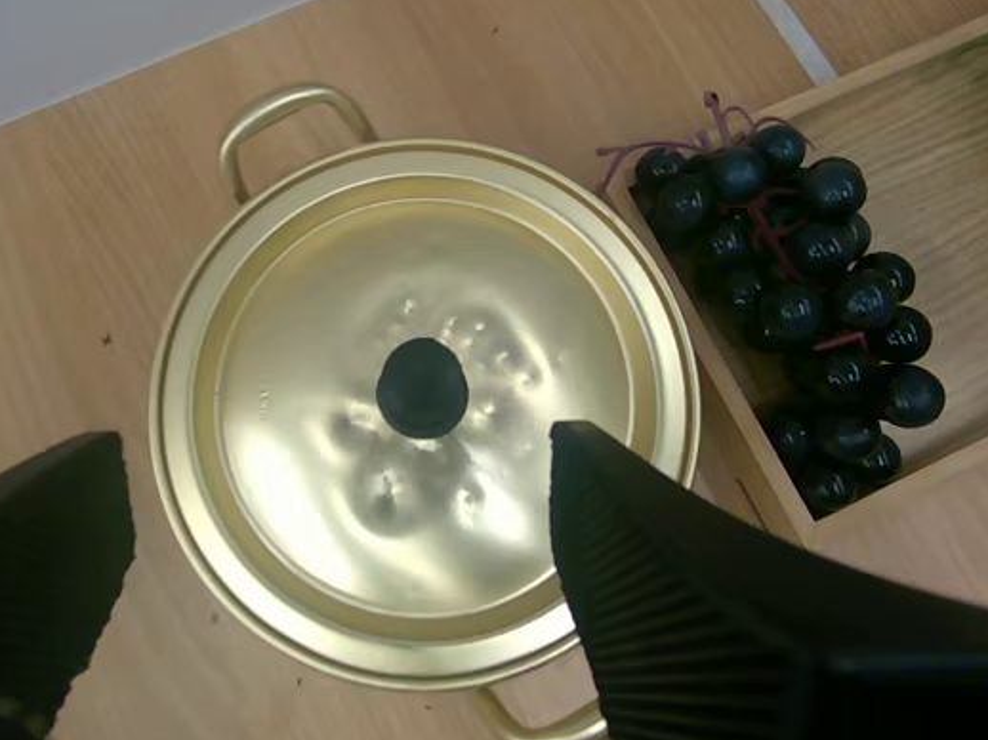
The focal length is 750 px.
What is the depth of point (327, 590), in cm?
22.4
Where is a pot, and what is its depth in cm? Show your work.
Pixel: (338, 338)
Edges: (256, 634), (577, 186)
Size in the image = sqrt((577 - 256)^2 + (634 - 186)^2) = 551 px
Real size ≈ 17.2 cm
Distance = focal length * real size / size in the image = 750 * 17.2 / 551 = 23.4 cm
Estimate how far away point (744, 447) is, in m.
0.282
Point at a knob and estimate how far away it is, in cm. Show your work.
Pixel: (422, 386)
Edges: (376, 389), (468, 389)
Size in the image = 468 - 376 = 92 px
Real size ≈ 2.6 cm
Distance = focal length * real size / size in the image = 750 * 2.6 / 92 = 21.2 cm
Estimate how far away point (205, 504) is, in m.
0.227
